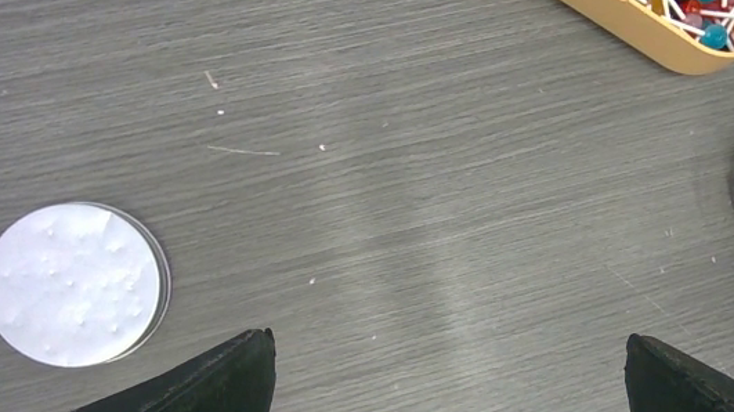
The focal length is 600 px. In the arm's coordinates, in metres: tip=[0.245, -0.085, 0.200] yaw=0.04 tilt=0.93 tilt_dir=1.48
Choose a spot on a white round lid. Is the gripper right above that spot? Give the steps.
White round lid: pixel (73, 275)
Where the gripper would land: (398, 321)
Gap right in the picture ≈ -0.164 m
Gap up in the picture ≈ 0.024 m
Picture right, in the arm's axes = (cos(yaw), sin(yaw)) = (cos(0.04), sin(0.04)) = (0.999, 0.040)
Picture up, in the arm's axes = (-sin(yaw), cos(yaw)) = (-0.040, 0.999)
Move = gap right × picture right + gap up × picture up = -0.164 × (0.999, 0.040) + 0.024 × (-0.040, 0.999) = (-0.165, 0.017) m
Target = tip + move = (0.245, -0.085) + (-0.165, 0.017) = (0.080, -0.068) m
Length of the move = √((-0.165)² + 0.017²) = 0.166 m
Lined up (within 0.02 m)? 0.166 ≥ 0.02, so no
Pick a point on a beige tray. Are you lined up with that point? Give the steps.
Beige tray: pixel (603, 10)
Where the gripper would land: (398, 321)
Gap right in the picture ≈ 0.110 m
Gap up in the picture ≈ 0.171 m
Picture right, in the arm's axes = (cos(yaw), sin(yaw)) = (cos(0.04), sin(0.04)) = (0.999, 0.040)
Picture up, in the arm's axes = (-sin(yaw), cos(yaw)) = (-0.040, 0.999)
Move = gap right × picture right + gap up × picture up = 0.110 × (0.999, 0.040) + 0.171 × (-0.040, 0.999) = (0.103, 0.175) m
Target = tip + move = (0.245, -0.085) + (0.103, 0.175) = (0.348, 0.090) m
Length of the move = √(0.103² + 0.175²) = 0.203 m
Lined up (within 0.02 m)? 0.203 ≥ 0.02, so no
